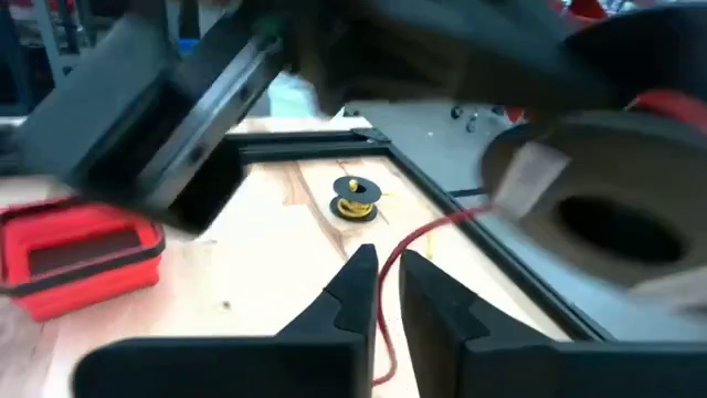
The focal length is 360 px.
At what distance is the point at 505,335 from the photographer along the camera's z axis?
0.059 metres

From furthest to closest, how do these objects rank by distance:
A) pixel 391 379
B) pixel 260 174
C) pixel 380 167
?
pixel 380 167
pixel 260 174
pixel 391 379

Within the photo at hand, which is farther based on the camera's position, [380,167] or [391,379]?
[380,167]

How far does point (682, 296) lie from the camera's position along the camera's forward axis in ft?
0.286

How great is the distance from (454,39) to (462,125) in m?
3.415

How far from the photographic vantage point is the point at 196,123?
3.52 inches

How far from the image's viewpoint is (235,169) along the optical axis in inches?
4.68

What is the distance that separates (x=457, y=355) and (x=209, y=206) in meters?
0.086

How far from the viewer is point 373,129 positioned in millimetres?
710

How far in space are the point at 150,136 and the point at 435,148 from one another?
2752 millimetres

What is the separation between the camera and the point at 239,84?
0.093 meters

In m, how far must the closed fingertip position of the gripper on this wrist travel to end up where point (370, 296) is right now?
0.037

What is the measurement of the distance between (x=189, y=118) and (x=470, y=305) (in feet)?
0.257

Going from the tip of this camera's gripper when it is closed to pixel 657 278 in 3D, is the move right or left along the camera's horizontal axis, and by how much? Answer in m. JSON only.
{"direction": "right", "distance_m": 0.064}

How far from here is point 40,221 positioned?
337 mm

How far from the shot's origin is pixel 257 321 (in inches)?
12.88

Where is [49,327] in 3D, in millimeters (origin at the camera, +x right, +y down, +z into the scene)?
(-250, 103, 289)

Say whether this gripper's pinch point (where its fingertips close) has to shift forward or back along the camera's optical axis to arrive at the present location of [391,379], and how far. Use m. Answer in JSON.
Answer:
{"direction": "forward", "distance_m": 0.192}

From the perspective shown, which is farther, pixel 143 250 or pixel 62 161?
pixel 143 250

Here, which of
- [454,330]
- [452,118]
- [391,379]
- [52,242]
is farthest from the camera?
[452,118]

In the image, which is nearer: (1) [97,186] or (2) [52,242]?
(1) [97,186]

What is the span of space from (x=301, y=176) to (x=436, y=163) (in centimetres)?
208.1

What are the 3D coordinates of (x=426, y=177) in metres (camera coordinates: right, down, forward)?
(0.117, -0.038, 0.584)

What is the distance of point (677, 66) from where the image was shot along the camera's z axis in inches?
2.93

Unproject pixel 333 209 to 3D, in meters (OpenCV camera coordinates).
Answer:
(-0.031, 0.012, 0.493)

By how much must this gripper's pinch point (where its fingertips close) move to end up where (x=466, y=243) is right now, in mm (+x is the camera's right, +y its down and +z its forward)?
(139, 39, 370)

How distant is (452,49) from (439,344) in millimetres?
69
